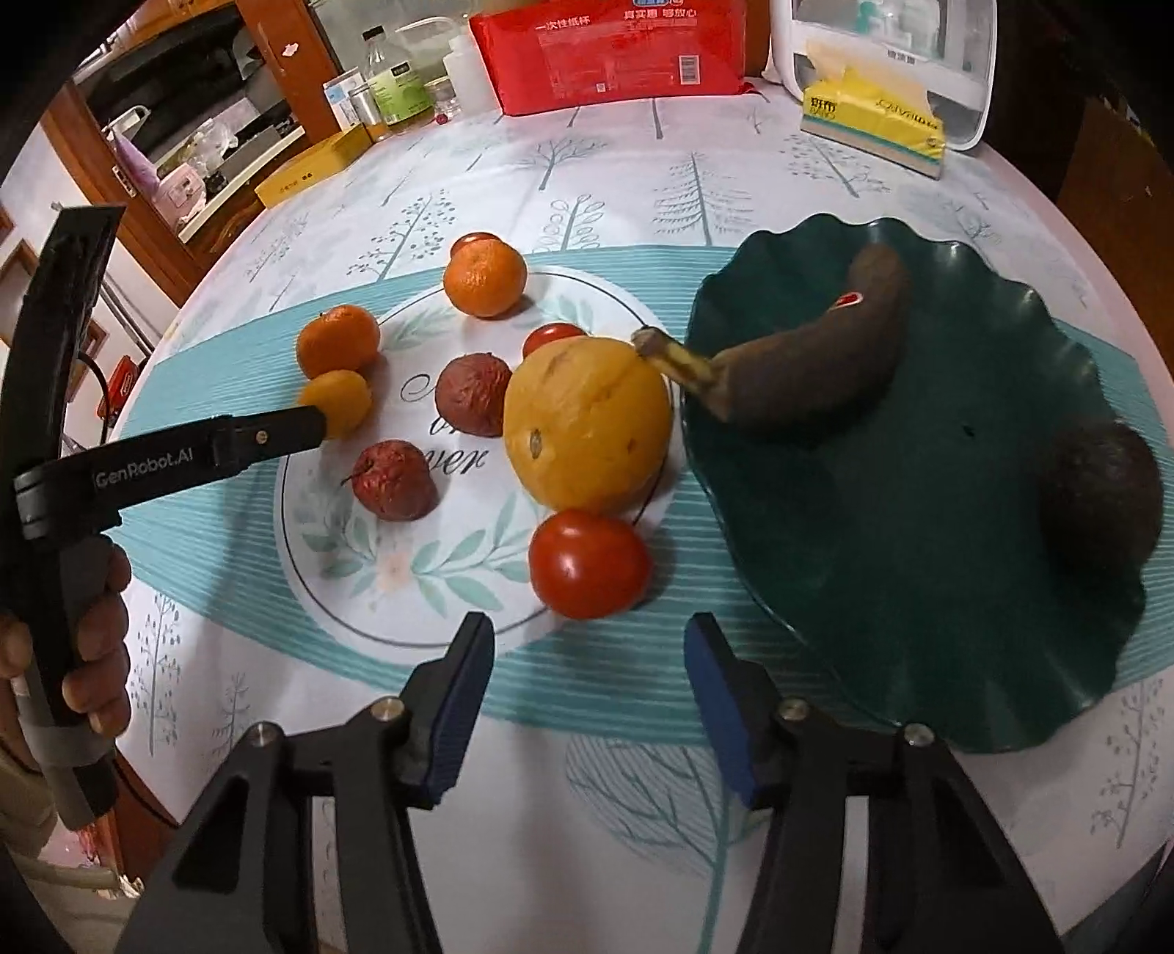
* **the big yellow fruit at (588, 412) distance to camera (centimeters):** 11.6
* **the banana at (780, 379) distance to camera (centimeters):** 12.0
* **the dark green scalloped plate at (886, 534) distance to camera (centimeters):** 12.6
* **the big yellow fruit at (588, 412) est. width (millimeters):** 50
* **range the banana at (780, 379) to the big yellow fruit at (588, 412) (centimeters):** 5.8
